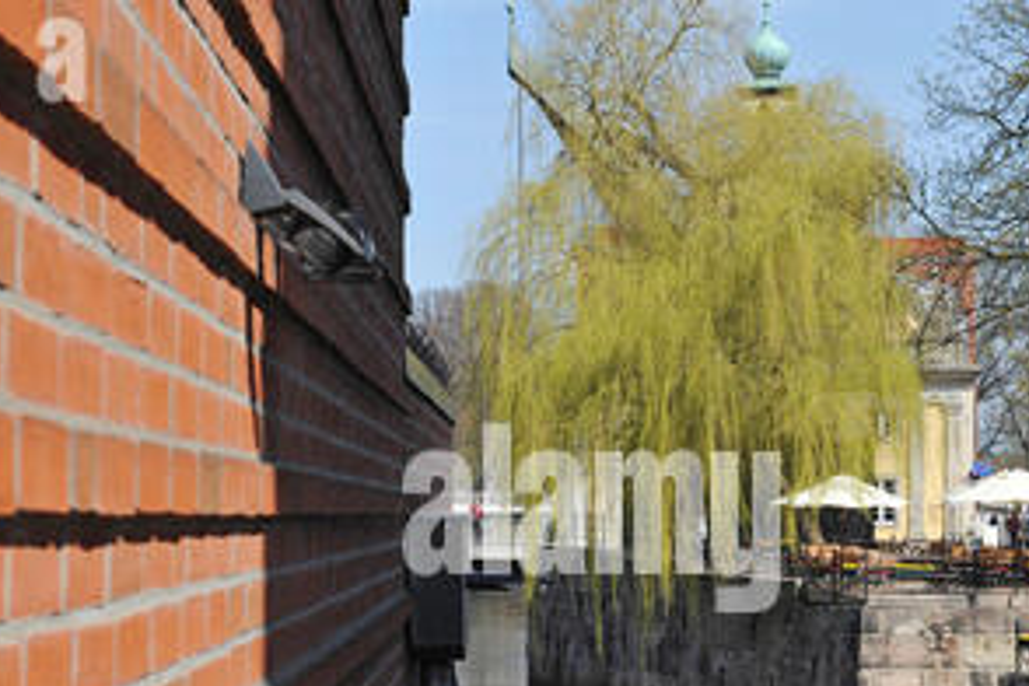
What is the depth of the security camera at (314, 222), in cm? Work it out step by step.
Opposite edges: (242, 153), (372, 282)
Actual size ~ 30.6 cm
Apparent size = sqrt((372 - 242)**2 + (282 - 153)**2) = 183 px
Focal length ~ 2160 px
Distance = focal length * actual size / apparent size = 2160 * 30.6 / 183 = 361.2 cm
